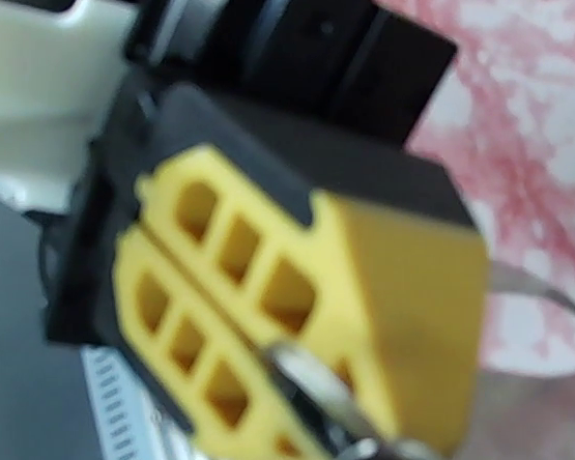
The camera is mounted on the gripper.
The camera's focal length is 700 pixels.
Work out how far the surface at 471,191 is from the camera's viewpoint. 48.0 cm
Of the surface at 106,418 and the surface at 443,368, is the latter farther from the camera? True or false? false
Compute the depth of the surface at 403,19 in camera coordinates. 14.2 cm
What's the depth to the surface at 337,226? 9.3 cm
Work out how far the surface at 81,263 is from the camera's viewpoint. 14.4 cm
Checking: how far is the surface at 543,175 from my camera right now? 46.4 cm
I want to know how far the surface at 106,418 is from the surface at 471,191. 31.9 cm
